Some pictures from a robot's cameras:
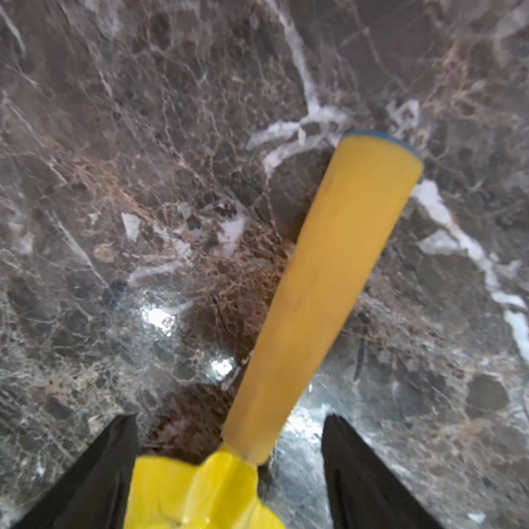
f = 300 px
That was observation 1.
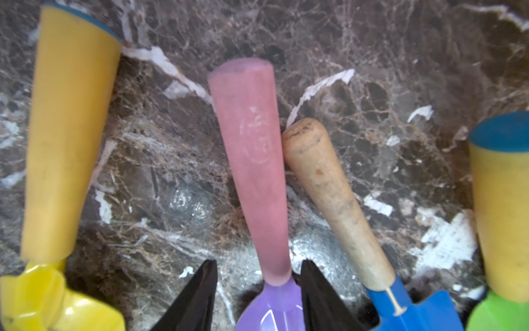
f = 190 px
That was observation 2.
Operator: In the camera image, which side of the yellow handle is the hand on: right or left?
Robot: right
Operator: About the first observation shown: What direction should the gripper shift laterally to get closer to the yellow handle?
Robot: right
